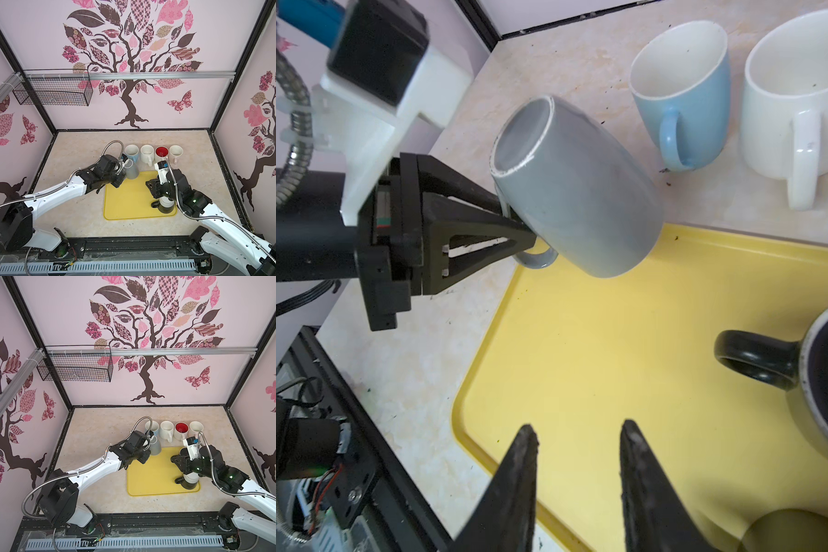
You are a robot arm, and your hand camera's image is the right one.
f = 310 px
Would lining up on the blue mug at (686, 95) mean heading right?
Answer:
Yes.
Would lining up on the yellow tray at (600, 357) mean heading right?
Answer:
Yes.
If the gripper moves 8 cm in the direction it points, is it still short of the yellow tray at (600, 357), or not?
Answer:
Yes.
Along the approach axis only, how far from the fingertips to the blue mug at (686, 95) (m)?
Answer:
0.21 m.
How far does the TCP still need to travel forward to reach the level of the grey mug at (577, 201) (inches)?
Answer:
5 in.
